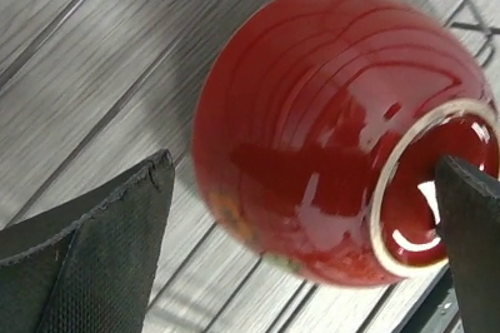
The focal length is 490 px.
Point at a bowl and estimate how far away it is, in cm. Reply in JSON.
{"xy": [318, 125], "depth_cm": 13.8}
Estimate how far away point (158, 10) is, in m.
0.171
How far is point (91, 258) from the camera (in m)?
0.089
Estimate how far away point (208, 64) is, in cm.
18.9
